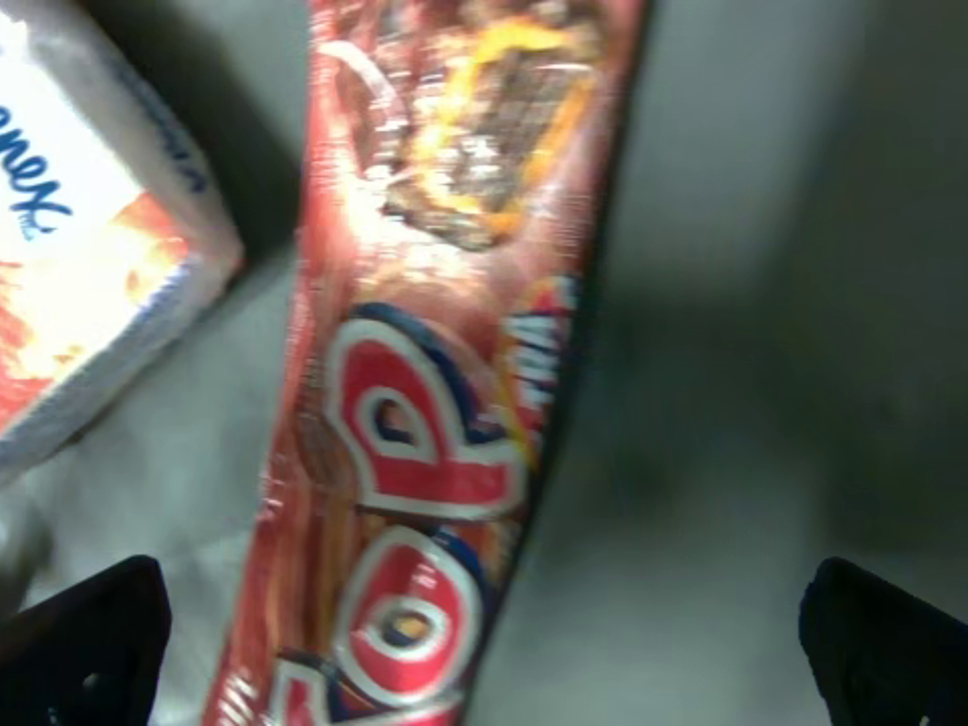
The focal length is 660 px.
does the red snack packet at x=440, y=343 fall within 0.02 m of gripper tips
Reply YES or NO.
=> NO.
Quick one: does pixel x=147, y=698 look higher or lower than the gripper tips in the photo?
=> Lower.
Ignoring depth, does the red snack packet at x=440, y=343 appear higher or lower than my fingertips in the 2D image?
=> Higher.
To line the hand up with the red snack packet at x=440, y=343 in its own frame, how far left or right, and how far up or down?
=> 0.005 m left, 0.035 m up.
